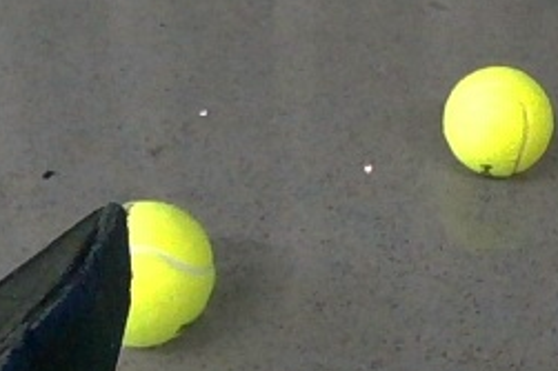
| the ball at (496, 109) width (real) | 6.6 cm |
